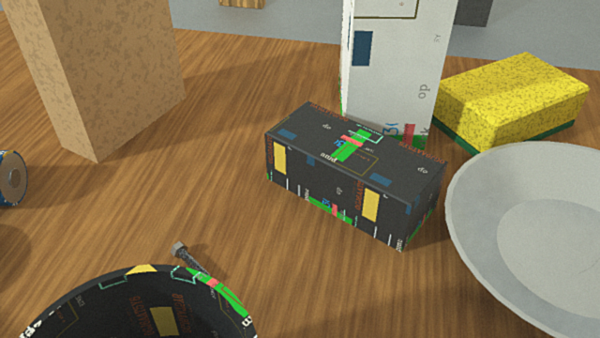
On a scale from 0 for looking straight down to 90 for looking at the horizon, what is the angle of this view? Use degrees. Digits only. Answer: 48
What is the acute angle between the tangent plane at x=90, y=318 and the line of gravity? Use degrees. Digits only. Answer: 1
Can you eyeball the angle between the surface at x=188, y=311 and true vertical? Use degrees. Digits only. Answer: 1
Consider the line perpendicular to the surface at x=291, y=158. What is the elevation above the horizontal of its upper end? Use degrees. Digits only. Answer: 0
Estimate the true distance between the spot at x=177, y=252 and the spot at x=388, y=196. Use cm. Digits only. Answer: 11.6
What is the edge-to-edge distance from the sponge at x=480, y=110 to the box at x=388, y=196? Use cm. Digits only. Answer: 5.6
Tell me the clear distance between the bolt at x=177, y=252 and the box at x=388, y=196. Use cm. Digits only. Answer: 7.0
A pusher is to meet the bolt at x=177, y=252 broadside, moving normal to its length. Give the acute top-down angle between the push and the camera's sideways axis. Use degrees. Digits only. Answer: 44
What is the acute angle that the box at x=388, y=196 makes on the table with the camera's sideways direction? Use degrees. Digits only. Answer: 38
